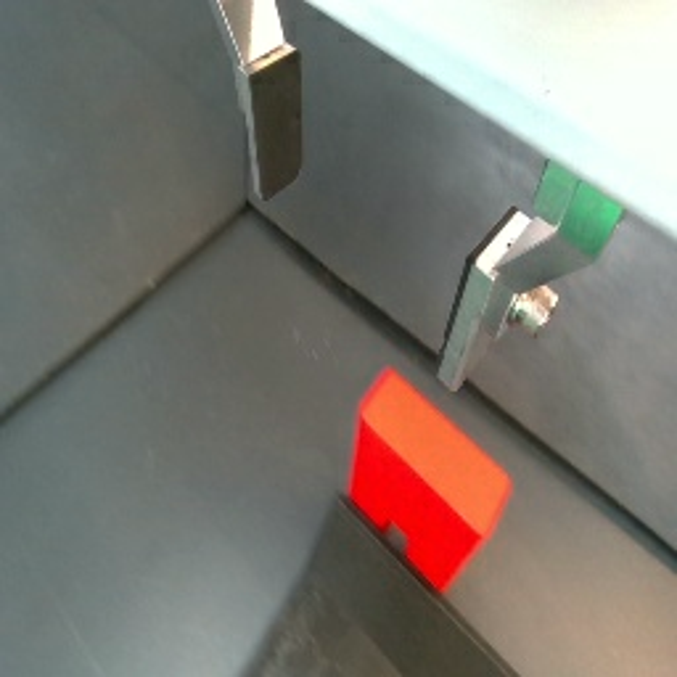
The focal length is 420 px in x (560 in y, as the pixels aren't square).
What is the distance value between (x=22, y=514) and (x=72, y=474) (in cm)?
3.1

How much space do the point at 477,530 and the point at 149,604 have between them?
18.5 cm

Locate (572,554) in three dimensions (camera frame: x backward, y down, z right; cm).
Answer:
(-25.6, 10.0, 15.1)

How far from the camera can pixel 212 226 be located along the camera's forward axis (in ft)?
1.201

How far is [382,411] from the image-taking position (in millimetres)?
183

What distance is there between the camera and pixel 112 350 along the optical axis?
1.022ft

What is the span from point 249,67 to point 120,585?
22.1cm

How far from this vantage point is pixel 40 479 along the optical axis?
263mm

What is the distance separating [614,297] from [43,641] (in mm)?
367

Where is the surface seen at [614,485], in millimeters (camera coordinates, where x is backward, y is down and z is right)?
(-262, 69, 182)

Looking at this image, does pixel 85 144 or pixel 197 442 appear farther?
pixel 85 144

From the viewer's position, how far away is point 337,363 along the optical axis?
31.5 centimetres

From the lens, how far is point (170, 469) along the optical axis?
0.271 m

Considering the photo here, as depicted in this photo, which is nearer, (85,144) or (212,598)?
(212,598)

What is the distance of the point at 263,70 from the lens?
147mm

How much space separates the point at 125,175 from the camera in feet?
1.051

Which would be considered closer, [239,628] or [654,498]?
[239,628]

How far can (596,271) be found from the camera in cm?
26.4

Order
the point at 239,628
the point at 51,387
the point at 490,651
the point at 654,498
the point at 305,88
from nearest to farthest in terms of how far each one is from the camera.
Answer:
the point at 490,651 → the point at 239,628 → the point at 654,498 → the point at 51,387 → the point at 305,88

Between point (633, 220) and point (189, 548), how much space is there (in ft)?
1.016

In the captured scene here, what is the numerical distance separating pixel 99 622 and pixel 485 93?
0.875 ft

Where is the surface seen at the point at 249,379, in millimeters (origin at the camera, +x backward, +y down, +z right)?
(-305, 21, -59)

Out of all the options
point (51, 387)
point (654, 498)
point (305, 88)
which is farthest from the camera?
point (305, 88)
